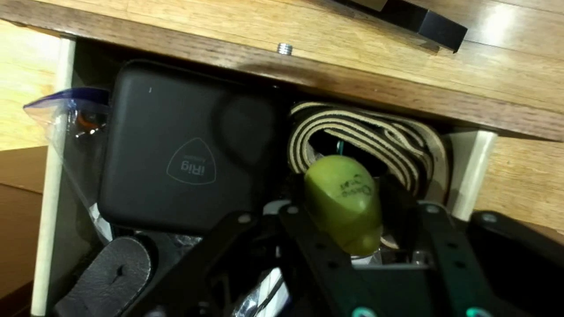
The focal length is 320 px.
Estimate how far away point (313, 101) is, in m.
0.25
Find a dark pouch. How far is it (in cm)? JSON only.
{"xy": [110, 273], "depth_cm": 25.7}
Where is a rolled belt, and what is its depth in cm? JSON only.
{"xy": [375, 137], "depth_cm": 23.8}
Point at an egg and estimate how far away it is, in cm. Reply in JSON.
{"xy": [346, 198], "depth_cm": 15.3}
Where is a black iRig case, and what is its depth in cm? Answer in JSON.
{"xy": [189, 154], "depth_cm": 22.1}
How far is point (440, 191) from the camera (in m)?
0.23
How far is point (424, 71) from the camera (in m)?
1.11
